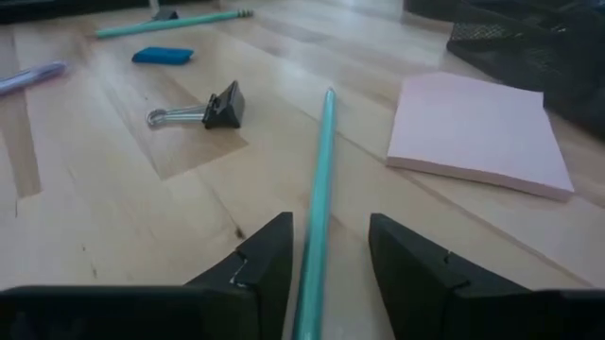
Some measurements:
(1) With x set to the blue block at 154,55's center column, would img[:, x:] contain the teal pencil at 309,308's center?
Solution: Yes.
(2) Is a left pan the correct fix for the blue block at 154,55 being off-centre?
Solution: Yes.
